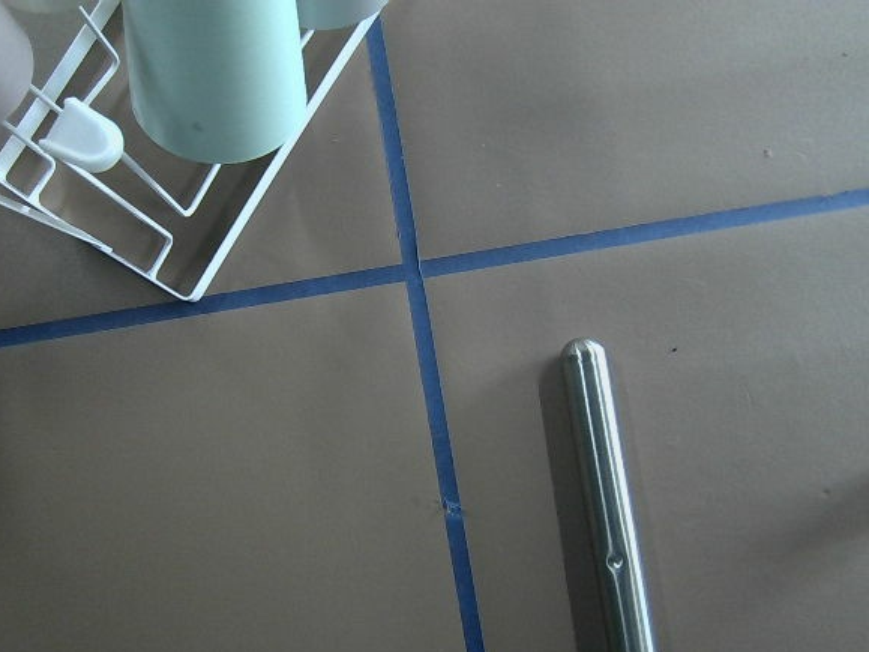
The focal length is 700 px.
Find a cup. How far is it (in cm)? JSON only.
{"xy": [216, 74], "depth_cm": 26.2}
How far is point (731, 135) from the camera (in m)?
0.389
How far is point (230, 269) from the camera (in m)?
0.389
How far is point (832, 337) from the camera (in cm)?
38.7
